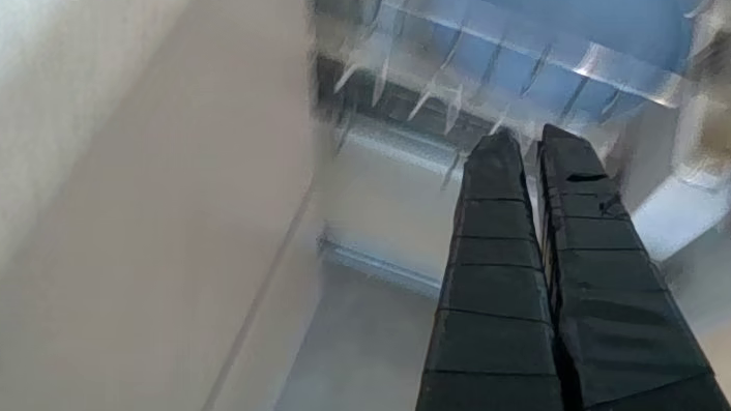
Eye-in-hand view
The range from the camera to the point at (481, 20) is 50.3 cm.
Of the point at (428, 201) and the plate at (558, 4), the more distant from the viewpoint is the point at (428, 201).
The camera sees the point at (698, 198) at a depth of 48.0 cm.
